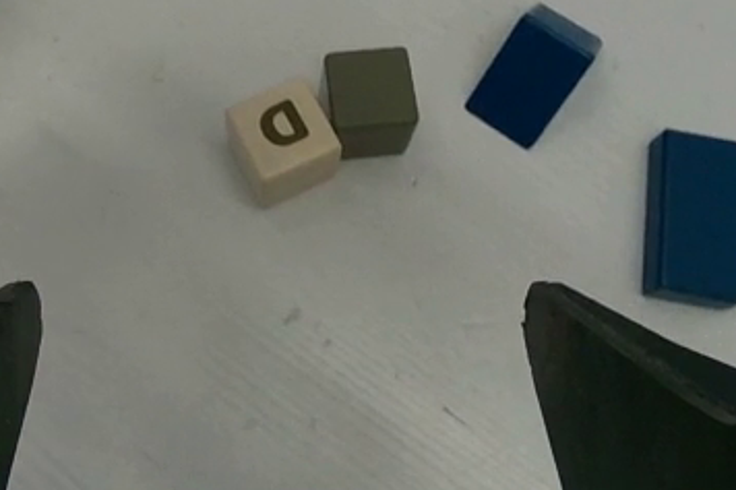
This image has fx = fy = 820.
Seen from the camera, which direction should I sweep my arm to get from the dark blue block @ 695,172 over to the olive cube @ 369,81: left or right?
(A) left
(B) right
A
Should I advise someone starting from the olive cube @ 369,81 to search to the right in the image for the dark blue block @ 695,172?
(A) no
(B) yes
B
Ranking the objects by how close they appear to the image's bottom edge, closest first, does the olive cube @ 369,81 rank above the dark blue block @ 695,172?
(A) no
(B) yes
A
